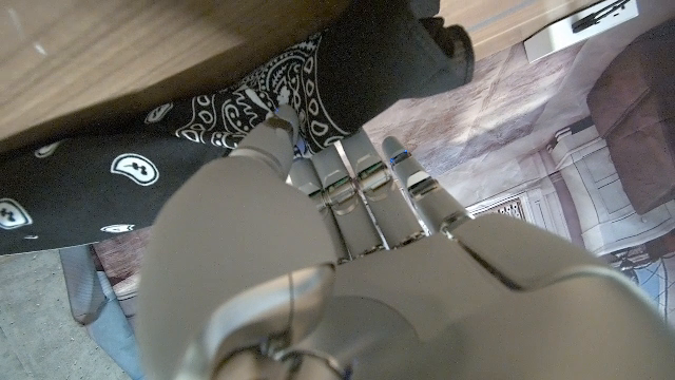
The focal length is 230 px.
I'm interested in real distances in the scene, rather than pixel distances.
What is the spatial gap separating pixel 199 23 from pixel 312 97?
5.9 cm

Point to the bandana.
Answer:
(128, 173)

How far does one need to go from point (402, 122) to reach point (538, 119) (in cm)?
28.3

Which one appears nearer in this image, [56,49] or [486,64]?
[56,49]

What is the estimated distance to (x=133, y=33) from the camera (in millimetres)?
98

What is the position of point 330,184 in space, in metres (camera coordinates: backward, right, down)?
(-0.124, -0.001, -0.006)

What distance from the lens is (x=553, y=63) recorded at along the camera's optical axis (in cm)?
50.0

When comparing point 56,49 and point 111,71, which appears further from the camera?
point 111,71

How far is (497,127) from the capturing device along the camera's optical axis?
1.682 ft

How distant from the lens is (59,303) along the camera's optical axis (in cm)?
66.5

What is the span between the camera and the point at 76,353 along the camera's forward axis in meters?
0.666

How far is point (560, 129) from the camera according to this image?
1.641ft

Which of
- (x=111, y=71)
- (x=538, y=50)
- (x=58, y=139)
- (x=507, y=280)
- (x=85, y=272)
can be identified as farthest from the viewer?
(x=85, y=272)

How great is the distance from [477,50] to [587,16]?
0.691ft

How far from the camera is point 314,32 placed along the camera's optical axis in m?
0.153

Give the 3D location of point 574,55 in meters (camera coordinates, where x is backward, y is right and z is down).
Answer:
(-0.497, 0.512, -0.273)

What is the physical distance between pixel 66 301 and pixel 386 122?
1.008 meters

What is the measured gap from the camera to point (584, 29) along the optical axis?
420mm
